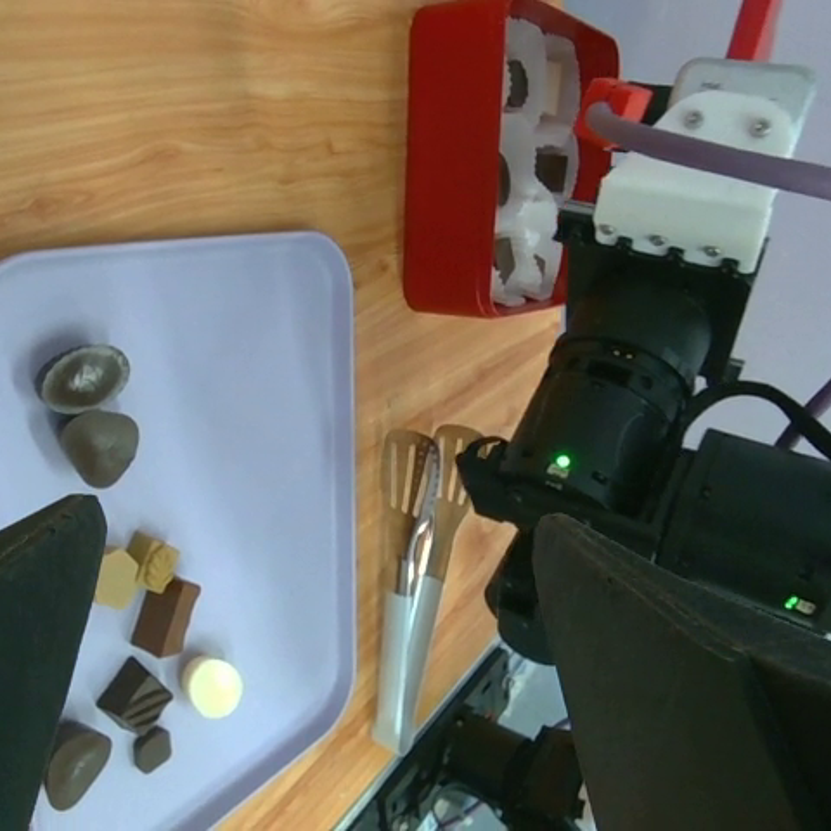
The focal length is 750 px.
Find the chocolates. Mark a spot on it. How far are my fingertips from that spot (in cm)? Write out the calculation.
Where the fingertips would meet: pixel (314, 516), depth ≈ 14.9 cm
Chocolates: pixel (165, 615), depth ≈ 34.1 cm
Forward = object depth - fingertip depth = 34.1 - 14.9 = 19.2 cm
Right of the fingertips ≈ -6.9 cm
Down from the fingertips ≈ 6.9 cm
Total distance = √(forward² + right² + down²) = √(19.2² + (-6.9)² + 6.9²) = 21.5 cm
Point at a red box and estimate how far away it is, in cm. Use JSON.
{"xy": [452, 175], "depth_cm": 43.8}
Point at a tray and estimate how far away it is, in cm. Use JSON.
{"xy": [262, 399], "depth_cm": 39.0}
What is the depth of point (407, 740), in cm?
53.7
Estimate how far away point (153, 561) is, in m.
0.330
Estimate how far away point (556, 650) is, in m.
0.131
